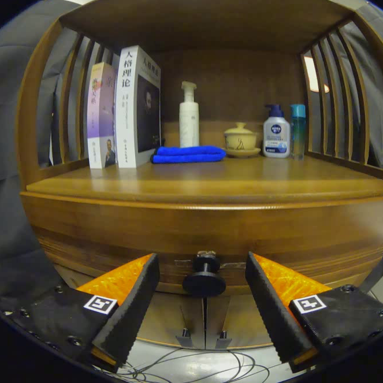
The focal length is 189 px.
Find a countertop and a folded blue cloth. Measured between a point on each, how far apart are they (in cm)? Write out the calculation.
Countertop: at (213, 186), depth ≈ 19.3 cm
Folded blue cloth: at (188, 154), depth ≈ 34.5 cm
Gap in the image plane ≈ 7.7 cm
Depth gap = 34.5 - 19.3 = 15.2 cm
Straight-line distance = √(gap in the image plane² + depth gap²) = √(7.7² + 15.2²) = 17.0 cm
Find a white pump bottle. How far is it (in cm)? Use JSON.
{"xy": [189, 115], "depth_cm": 38.1}
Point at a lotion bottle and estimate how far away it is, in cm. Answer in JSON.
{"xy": [276, 131], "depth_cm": 38.8}
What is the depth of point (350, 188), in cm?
17.3
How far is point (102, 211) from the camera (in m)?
0.165
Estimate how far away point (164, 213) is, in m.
0.159
